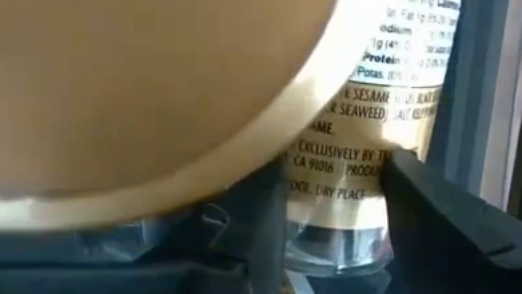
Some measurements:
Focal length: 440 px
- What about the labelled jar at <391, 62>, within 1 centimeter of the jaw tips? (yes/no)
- No.
